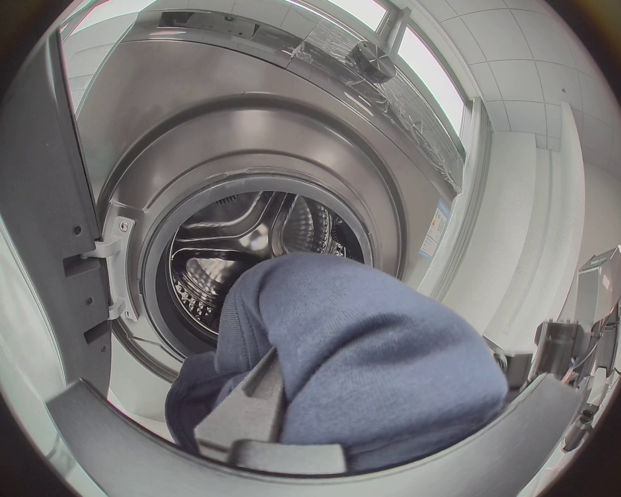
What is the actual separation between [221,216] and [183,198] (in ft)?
0.959

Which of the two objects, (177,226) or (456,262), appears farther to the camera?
(456,262)

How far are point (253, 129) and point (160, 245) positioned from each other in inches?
5.65

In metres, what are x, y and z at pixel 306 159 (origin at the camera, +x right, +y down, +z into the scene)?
(-0.003, -0.092, 0.162)

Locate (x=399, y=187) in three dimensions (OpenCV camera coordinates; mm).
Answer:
(124, -84, 209)

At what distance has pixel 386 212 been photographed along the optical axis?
0.719ft

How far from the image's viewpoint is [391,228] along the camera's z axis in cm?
23.3

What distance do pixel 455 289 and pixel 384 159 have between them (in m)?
2.402

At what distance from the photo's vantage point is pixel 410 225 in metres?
0.242

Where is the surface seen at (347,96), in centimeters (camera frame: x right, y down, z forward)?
(4.0, -16.1, 13.9)

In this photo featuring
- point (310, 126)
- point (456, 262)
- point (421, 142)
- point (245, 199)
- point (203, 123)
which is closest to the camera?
point (203, 123)

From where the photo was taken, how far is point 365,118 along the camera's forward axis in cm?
15.5

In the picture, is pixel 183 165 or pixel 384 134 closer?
pixel 183 165

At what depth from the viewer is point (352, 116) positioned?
5.94 inches

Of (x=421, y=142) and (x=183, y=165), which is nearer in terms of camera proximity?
(x=183, y=165)

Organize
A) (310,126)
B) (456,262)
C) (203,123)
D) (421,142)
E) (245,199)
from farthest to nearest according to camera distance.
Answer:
1. (456,262)
2. (245,199)
3. (421,142)
4. (310,126)
5. (203,123)

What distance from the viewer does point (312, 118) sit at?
0.471 ft

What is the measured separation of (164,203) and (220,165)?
2.52 inches

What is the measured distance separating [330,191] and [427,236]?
215 millimetres

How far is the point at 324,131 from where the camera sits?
153 millimetres

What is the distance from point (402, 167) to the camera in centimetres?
19.8

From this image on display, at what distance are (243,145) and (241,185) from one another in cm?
3.8

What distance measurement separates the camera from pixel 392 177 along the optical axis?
199 mm
